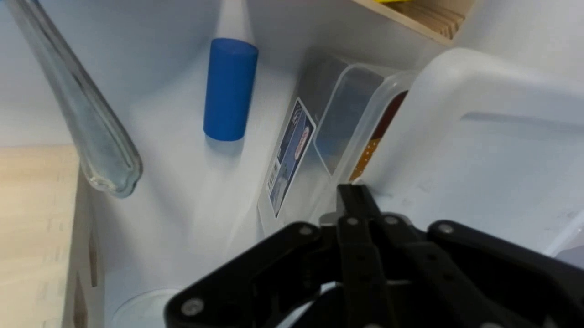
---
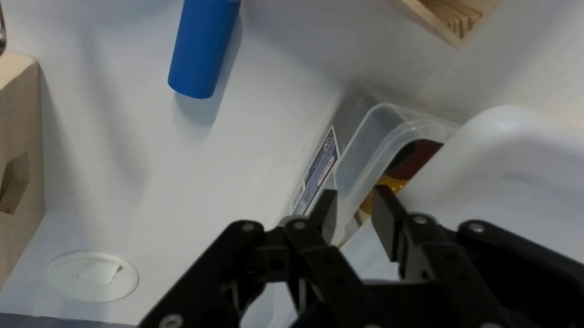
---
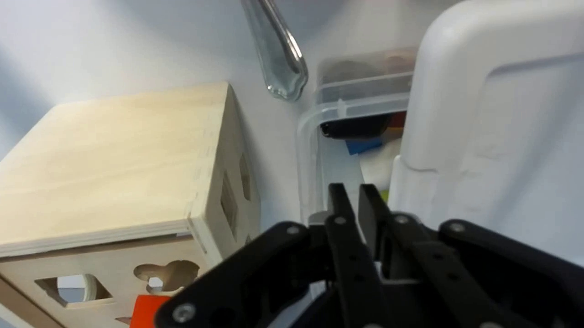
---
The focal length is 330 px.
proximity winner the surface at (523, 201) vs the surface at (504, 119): the surface at (504, 119)
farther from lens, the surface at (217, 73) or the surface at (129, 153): the surface at (217, 73)
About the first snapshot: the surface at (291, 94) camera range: 0.267m
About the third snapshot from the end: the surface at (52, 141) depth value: 0.218m
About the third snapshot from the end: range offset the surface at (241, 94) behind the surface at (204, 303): 0.134m
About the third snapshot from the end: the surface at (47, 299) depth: 0.135m
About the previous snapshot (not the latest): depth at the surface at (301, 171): 0.299m
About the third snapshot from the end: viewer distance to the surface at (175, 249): 0.321m
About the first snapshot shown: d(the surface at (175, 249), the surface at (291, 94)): 0.185m
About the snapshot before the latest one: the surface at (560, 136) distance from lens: 0.141m
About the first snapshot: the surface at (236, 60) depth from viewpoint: 0.205m
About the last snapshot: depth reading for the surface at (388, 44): 0.260m
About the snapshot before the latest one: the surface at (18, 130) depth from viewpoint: 0.204m
